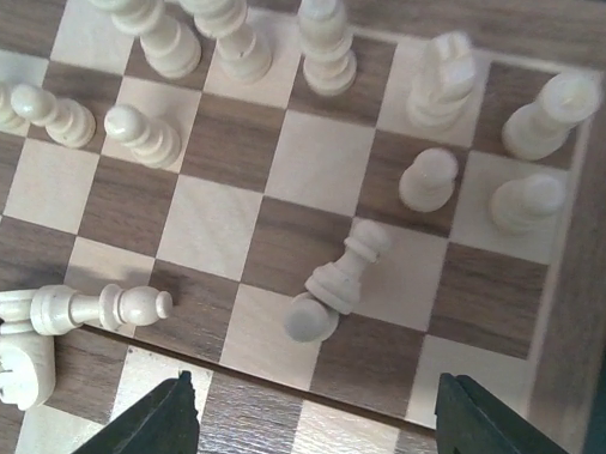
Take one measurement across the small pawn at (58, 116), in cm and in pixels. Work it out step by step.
Actual span ≈ 2.8 cm
Edges: (15, 88), (91, 138)
Apparent span = √((91 − 15)² + (138 − 88)²) = 91 px
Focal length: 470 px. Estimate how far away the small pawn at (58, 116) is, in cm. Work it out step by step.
Distance = focal length × actual span / apparent span = 470 × 2.8 / 91 = 14.5 cm
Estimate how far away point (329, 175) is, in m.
0.153
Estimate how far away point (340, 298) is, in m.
0.138
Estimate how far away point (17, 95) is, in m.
0.141
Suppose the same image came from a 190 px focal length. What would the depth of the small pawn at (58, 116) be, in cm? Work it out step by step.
Distance = focal length × actual span / apparent span = 190 × 2.8 / 91 = 5.8 cm
